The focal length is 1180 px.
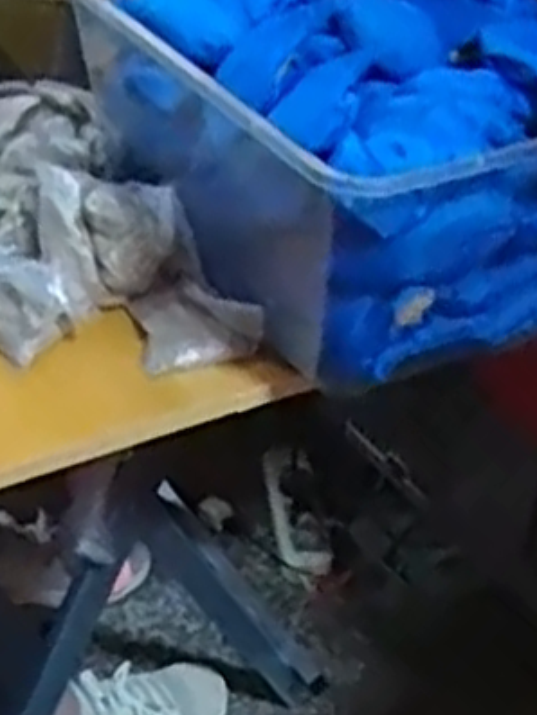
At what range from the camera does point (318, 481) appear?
4.654 ft

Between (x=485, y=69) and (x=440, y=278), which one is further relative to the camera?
(x=485, y=69)

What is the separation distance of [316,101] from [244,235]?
0.107 meters

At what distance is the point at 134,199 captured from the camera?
0.706m

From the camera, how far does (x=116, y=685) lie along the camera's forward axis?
1025mm

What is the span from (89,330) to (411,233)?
0.203 m

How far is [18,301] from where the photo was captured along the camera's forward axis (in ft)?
2.228

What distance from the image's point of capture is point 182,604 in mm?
1276

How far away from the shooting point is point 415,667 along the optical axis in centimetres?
122.7

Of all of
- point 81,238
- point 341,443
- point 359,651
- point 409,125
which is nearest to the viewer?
point 409,125

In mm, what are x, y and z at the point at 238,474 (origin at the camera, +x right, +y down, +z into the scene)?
(-36, 140, 1401)

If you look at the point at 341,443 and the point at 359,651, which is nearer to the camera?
the point at 359,651

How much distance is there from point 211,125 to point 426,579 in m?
0.864

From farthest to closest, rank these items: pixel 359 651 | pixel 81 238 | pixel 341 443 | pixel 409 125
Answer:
pixel 341 443, pixel 359 651, pixel 81 238, pixel 409 125

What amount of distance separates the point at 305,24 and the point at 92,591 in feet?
1.433

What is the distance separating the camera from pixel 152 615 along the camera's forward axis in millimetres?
1241

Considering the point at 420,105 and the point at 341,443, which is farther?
the point at 341,443

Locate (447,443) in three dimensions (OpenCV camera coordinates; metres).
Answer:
(0.215, 0.104, 1.402)

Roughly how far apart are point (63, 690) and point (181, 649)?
11.92 inches

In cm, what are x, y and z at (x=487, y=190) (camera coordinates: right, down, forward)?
(11.0, -8.3, 60.6)

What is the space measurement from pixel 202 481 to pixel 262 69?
764 millimetres

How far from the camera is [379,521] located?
140.4 cm

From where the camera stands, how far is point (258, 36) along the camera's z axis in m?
0.719
